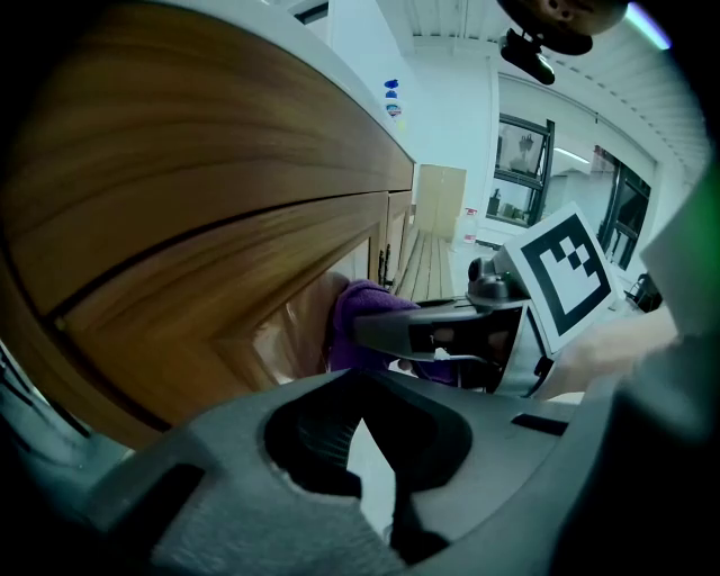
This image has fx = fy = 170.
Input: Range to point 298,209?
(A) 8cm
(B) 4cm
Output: (A)
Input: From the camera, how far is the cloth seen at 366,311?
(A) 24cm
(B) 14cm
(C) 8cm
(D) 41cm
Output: (B)
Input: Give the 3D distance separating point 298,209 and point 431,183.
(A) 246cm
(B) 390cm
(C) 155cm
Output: (A)
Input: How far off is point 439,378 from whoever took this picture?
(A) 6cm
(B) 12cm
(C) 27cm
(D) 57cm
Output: (B)
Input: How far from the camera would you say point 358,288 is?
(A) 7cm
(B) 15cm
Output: (B)
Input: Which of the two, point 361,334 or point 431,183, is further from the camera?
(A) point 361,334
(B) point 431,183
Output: (B)
